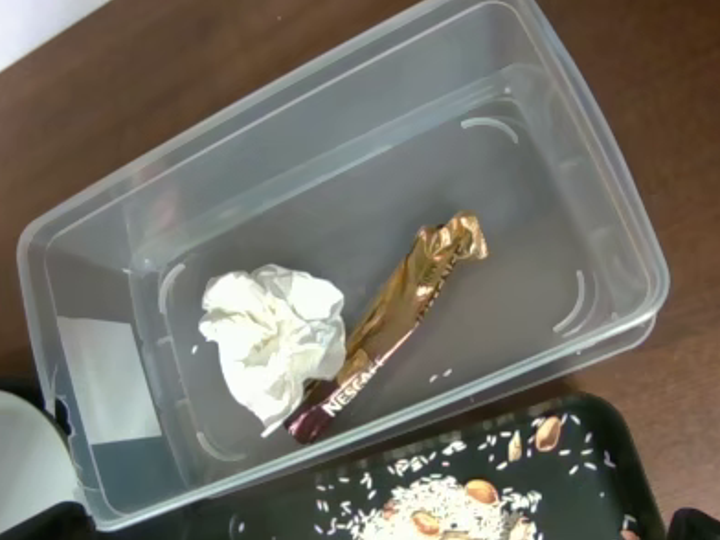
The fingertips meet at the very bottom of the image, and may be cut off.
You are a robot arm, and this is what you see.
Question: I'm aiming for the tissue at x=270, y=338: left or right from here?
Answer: The answer is left.

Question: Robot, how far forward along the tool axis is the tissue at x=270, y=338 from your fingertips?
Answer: Looks like 244 mm.

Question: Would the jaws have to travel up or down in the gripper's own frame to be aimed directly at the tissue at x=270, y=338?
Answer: Move the gripper down.

